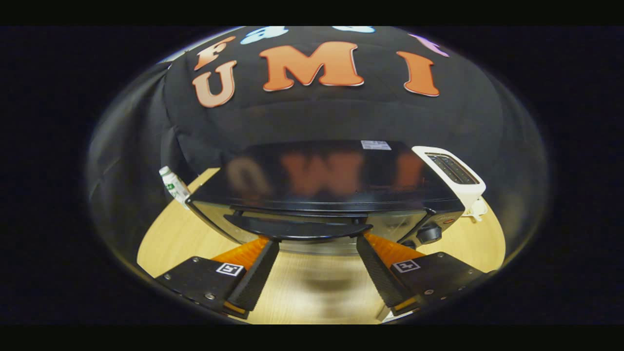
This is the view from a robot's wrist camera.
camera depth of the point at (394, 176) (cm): 18.1
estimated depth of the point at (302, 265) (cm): 27.8
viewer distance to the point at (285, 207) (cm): 15.4
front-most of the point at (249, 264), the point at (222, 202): point at (249, 264)
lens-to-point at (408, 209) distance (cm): 13.4
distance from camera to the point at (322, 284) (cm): 23.8
